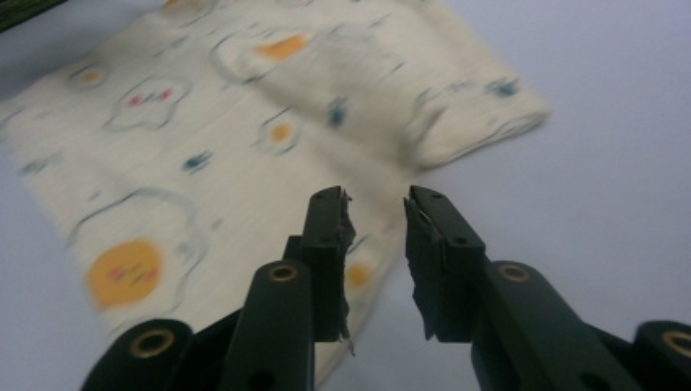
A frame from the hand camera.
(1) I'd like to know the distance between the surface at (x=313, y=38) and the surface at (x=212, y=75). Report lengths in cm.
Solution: approx. 7.7 cm
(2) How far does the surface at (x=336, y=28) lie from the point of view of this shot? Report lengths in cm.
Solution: approx. 26.0 cm
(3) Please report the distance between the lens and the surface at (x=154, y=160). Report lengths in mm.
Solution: approx. 205 mm
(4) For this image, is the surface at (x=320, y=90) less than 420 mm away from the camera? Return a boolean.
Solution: true
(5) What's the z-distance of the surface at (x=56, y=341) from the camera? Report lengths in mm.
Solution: approx. 151 mm
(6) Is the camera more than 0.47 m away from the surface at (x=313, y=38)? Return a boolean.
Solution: false
